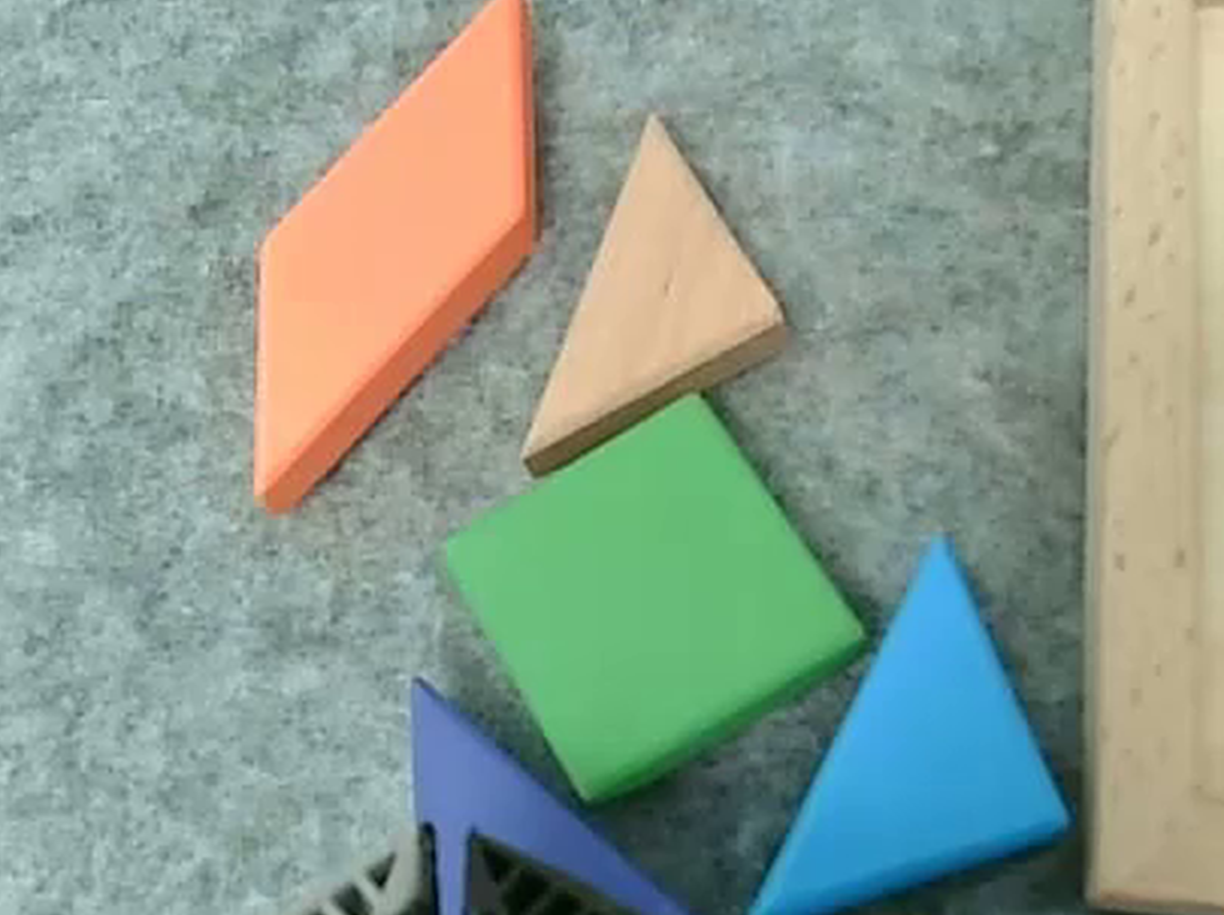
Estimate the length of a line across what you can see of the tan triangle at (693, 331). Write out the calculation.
Physical size ≈ 2.3 cm
Edge pixels: (584, 290), (765, 358)
Size in the image = √((765 − 584)² + (358 − 290)²) = 193 px
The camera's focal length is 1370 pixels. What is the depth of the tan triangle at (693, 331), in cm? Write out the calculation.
Depth = focal length × physical size ÷ size in the image = 1370 × 2.3 ÷ 193 = 16.3 cm
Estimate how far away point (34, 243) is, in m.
0.18
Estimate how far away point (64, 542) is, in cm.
17.2
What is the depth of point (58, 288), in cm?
18.3
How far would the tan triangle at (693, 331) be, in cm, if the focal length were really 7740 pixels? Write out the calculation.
Depth = focal length × physical size ÷ size in the image = 7740 × 2.3 ÷ 193 = 92.2 cm
